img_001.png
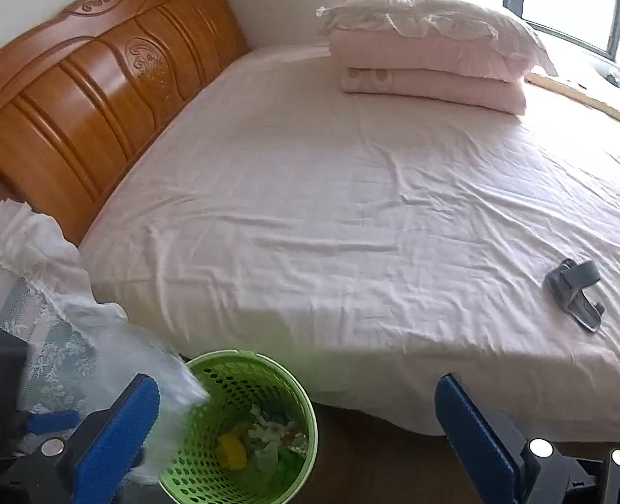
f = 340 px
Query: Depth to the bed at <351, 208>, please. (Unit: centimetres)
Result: about 69.7 centimetres
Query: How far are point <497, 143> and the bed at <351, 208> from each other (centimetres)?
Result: about 51.5 centimetres
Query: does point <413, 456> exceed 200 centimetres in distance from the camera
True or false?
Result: false
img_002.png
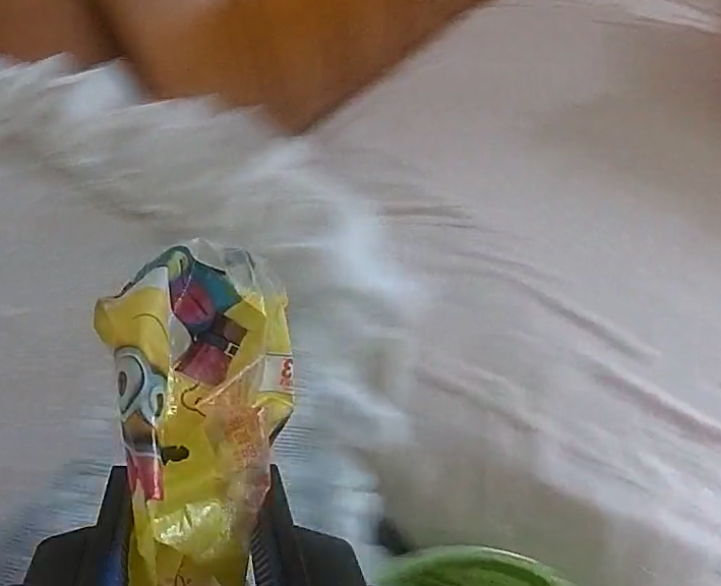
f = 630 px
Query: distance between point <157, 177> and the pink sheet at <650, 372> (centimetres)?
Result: about 55.4 centimetres
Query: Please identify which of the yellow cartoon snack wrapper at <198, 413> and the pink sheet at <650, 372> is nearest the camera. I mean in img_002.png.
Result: the yellow cartoon snack wrapper
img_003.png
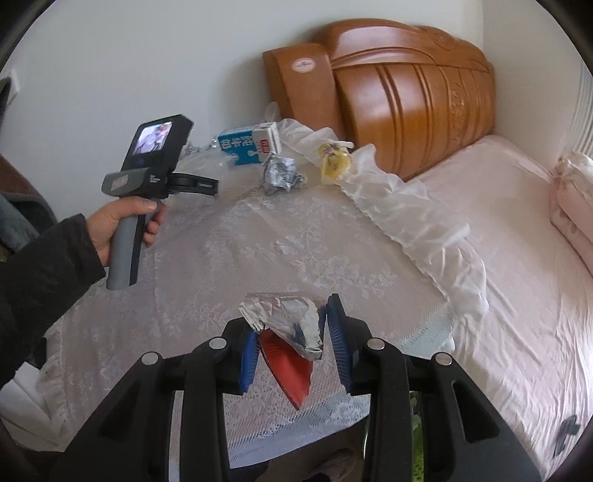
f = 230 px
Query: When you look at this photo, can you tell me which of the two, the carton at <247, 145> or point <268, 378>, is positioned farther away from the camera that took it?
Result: the carton at <247, 145>
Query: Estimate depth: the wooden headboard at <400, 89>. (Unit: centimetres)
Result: about 51.2 centimetres
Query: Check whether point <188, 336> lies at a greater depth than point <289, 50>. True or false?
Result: false
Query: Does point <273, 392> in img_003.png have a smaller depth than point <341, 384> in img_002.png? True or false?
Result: true
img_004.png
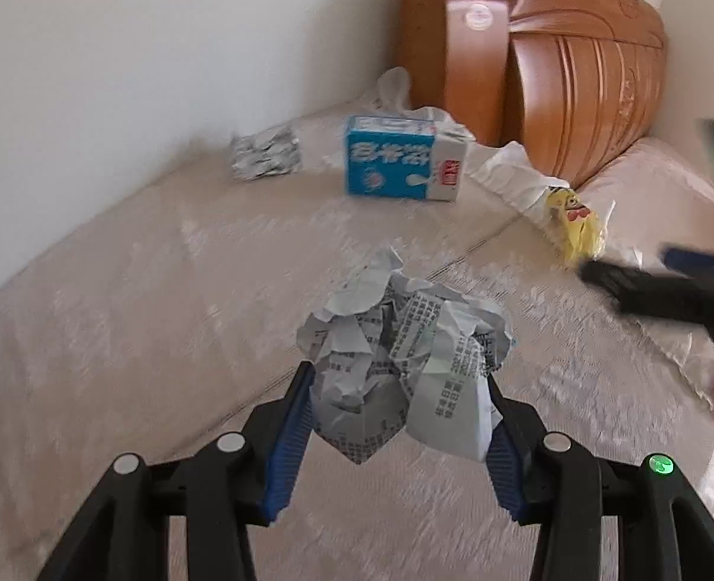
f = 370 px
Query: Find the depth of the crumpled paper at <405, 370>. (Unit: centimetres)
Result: about 8.3 centimetres
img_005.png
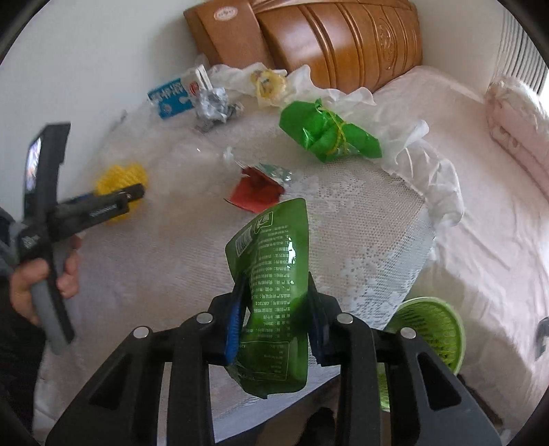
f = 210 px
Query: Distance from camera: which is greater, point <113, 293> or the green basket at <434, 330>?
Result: the green basket at <434, 330>
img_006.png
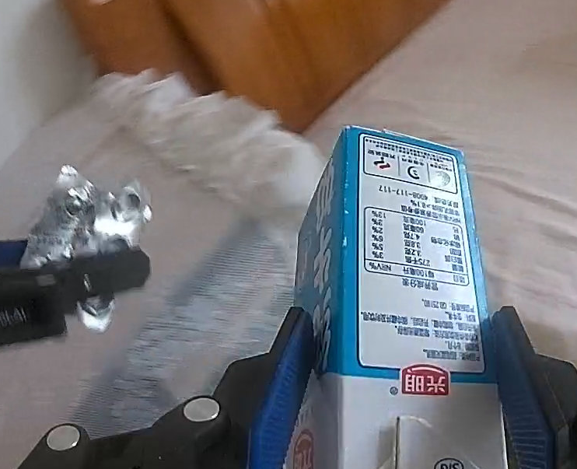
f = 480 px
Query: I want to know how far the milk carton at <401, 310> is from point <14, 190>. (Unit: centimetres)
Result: about 70.9 centimetres
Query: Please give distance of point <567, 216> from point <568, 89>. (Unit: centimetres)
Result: about 33.3 centimetres
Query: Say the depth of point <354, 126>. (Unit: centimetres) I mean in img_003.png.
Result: about 51.3 centimetres
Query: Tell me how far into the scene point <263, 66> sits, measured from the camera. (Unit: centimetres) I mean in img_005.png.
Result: about 33.1 centimetres
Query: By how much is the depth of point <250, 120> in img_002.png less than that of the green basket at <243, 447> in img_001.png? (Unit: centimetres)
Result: 18.2 centimetres
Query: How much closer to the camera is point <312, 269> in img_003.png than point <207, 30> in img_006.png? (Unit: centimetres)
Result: 52.8 centimetres
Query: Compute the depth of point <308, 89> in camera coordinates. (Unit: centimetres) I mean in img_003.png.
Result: about 43.9 centimetres
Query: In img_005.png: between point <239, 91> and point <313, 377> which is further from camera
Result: point <239, 91>
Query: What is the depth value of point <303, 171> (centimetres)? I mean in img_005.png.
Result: about 19.8 centimetres
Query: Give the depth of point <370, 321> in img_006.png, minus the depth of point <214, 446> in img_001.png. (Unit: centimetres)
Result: -47.0 centimetres
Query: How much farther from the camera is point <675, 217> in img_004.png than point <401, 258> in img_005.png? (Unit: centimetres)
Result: 65.7 centimetres
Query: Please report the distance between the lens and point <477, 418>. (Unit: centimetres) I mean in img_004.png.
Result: about 7.8 centimetres
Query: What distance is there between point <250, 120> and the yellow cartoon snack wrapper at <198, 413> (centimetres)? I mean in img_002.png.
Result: about 32.5 centimetres
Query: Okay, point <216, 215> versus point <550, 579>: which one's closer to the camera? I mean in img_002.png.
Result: point <216, 215>
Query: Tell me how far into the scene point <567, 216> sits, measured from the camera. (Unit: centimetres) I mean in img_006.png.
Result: about 62.2 centimetres
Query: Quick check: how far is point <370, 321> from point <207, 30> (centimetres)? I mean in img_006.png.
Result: about 78.4 centimetres
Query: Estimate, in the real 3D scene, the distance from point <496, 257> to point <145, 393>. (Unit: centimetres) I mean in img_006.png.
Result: about 49.5 centimetres
